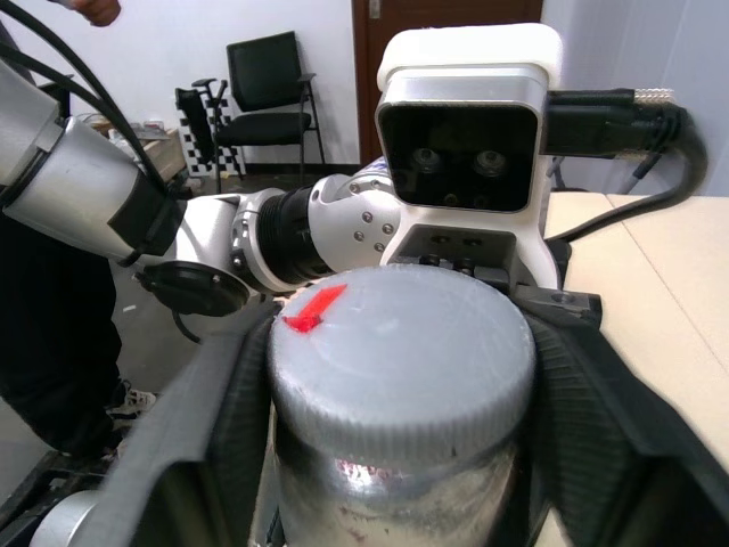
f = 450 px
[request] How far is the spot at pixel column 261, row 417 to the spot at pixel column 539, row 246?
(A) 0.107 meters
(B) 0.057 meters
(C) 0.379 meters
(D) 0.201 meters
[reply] A
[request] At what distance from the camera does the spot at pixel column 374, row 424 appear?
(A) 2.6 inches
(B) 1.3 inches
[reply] A
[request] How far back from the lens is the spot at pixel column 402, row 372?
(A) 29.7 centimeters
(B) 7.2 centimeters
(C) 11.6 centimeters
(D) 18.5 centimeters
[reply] B
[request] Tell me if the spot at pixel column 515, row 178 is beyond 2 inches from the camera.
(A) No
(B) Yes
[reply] B
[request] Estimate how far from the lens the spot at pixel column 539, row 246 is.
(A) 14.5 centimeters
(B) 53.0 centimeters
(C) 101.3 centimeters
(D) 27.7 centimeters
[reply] A
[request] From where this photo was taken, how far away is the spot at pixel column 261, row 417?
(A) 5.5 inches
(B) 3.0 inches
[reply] B
